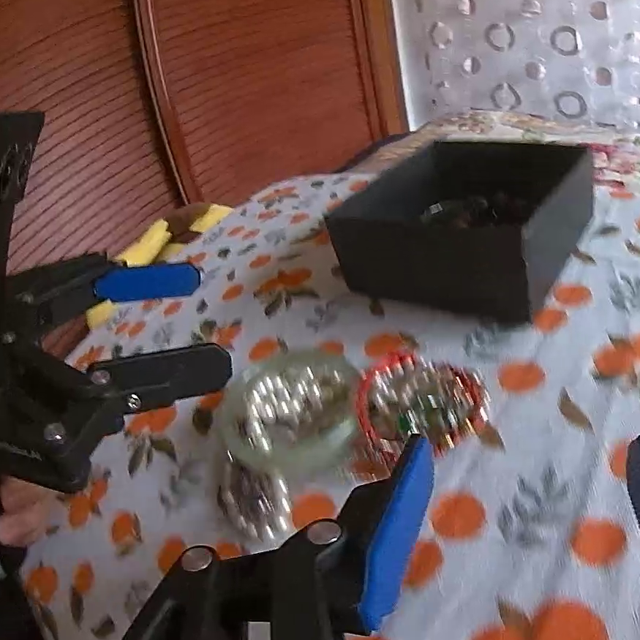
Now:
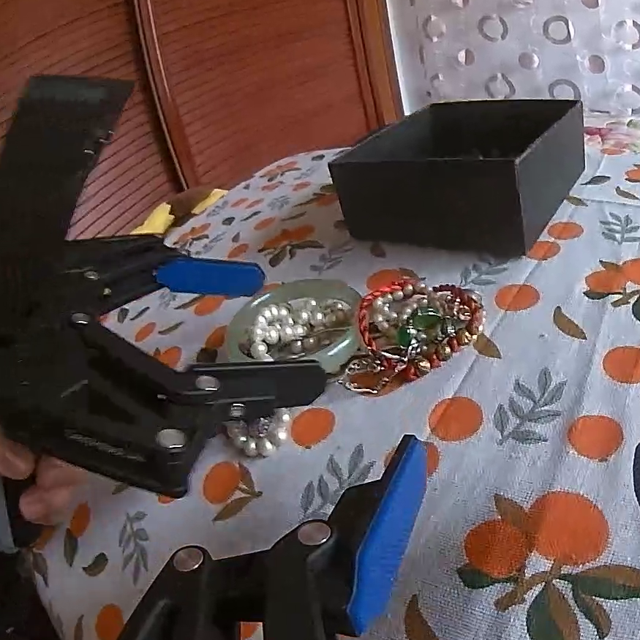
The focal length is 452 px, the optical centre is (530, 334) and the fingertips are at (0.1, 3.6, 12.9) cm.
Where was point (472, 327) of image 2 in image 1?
[474, 414]
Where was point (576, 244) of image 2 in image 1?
[584, 313]
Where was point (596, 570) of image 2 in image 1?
out of view
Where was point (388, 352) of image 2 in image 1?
[388, 439]
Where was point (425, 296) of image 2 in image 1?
[425, 374]
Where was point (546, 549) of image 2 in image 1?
out of view
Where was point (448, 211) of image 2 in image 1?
[449, 276]
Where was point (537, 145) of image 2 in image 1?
[545, 211]
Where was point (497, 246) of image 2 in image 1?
[500, 310]
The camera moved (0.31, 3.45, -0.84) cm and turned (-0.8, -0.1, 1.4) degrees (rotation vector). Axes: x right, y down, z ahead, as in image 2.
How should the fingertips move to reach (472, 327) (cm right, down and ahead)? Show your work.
In image 1: (474, 414)
Lens distortion: small
With the camera's turn undone = (474, 414) rotated by (0.8, 0.1, -1.4) degrees = (477, 409)
Disparity in y = 409 − 327 = 82 px
Pixels from centre = 409 − 334 = 75 px
Depth = (focal length × move down − pixels from centre × move ahead) / disparity = (452 × 3.45 − 75 × (-0.84)) / 82 = (1559.4 − (-63)) / 82 = 1622.4 / 82 = 19.8 cm
Right of the camera = (x − centre x) × depth / focal length = (472 − 530) × 19.8 / 452 = -2.5 cm
Down from the camera = (y − centre y) × depth / focal length = (327 − 334) × 19.8 / 452 = -0.3 cm
From the fingertips = (right, down, depth) − fingertips = (-2.5, -0.3, 19.8) − (0.1, 3.6, 12.9) = (-2.6, -3.9, 6.9) cm
Would closing now pinch that exact spot? no
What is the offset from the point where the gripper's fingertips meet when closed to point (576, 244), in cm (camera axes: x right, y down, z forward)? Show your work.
In image 1: (584, 313)
Lens distortion: small
With the camera's turn undone = (584, 313) rotated by (0.8, 0.1, -1.4) degrees = (584, 305)
Disparity in y = 305 − 244 = 61 px
Pixels from centre = 305 − 334 = -29 px
Depth = (focal length × move down − pixels from centre × move ahead) / disparity = (452 × 3.45 − (-29) × (-0.84)) / 61 = (1559.4 − 24.36) / 61 = 1535.04 / 61 = 25.2 cm
Right of the camera = (x − centre x) × depth / focal length = (576 − 530) × 25.2 / 452 = 2.6 cm
Down from the camera = (y − centre y) × depth / focal length = (244 − 334) × 25.2 / 452 = -5.0 cm
From the fingertips = (right, down, depth) − fingertips = (2.6, -5.0, 25.2) − (0.1, 3.6, 12.9) = (2.5, -8.6, 12.3) cm
Would closing now pinch that exact spot? no
